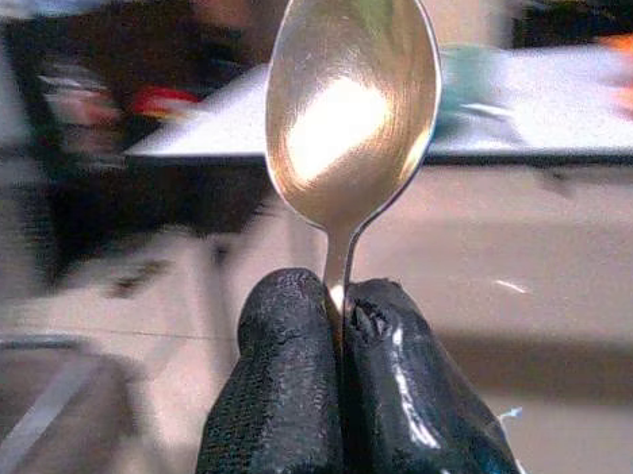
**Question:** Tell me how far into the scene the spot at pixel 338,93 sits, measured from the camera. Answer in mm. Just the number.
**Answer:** 121

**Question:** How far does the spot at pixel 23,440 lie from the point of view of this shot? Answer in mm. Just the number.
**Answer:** 658

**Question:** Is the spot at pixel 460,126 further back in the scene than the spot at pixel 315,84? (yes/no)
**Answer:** yes

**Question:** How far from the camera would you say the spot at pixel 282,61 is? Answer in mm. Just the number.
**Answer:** 130

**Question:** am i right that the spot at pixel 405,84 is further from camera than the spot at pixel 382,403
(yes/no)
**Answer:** yes

